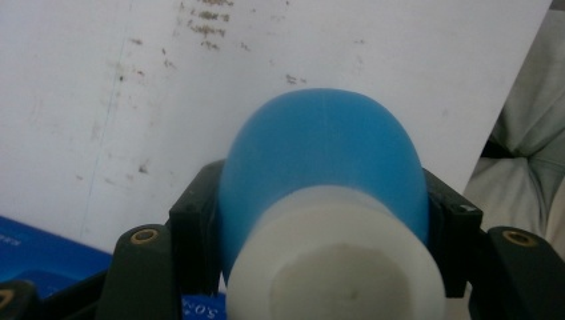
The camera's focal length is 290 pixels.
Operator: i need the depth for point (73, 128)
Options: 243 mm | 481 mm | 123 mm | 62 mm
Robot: 243 mm
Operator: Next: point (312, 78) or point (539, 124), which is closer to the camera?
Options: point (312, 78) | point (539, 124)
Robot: point (312, 78)
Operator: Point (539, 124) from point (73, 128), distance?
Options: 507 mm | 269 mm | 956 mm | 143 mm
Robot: 507 mm
